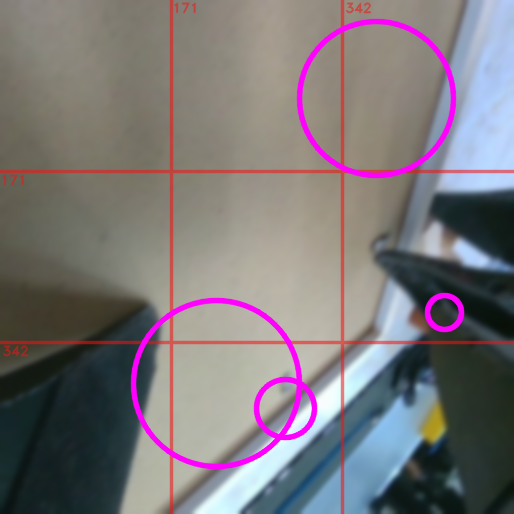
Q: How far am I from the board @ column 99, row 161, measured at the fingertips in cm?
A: 7.4 cm
